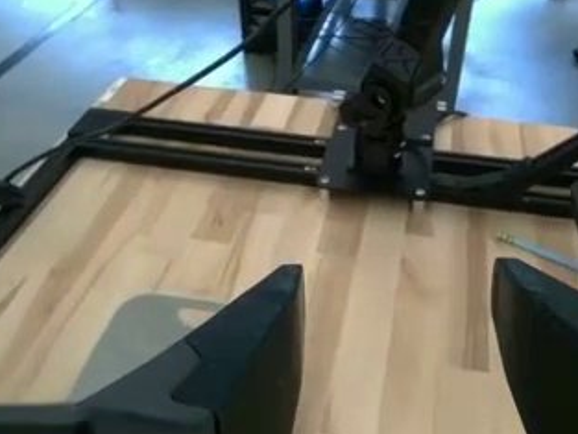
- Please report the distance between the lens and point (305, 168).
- approximately 0.695 m
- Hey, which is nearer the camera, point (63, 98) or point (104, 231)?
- point (104, 231)
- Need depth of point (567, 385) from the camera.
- approximately 0.076 m
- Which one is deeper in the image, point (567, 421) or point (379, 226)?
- point (379, 226)
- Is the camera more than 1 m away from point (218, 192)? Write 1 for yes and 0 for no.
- 0
